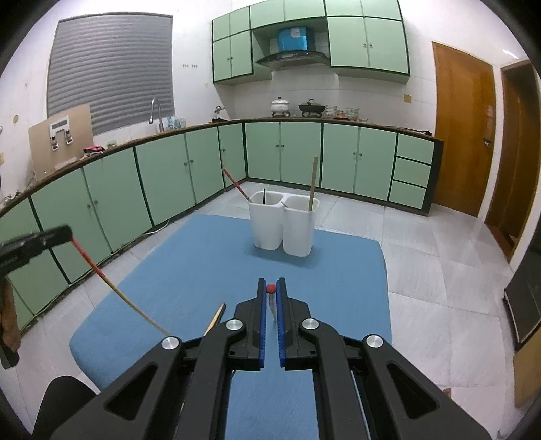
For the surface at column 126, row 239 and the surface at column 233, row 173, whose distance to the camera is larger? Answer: The surface at column 233, row 173.
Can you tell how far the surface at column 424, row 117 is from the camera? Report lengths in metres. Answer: Approx. 1.58 m.
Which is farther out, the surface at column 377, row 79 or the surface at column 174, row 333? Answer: The surface at column 377, row 79.
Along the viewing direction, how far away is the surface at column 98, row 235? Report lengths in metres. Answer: Approx. 1.10 m.
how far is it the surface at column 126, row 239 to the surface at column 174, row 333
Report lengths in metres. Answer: Approx. 1.40 m.
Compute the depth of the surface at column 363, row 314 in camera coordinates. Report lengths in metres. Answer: Approx. 0.33 m.
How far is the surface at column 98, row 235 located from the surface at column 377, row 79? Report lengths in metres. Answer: Approx. 3.03 m.
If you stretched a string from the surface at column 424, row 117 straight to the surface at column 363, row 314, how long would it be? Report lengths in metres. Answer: Approx. 2.45 m.
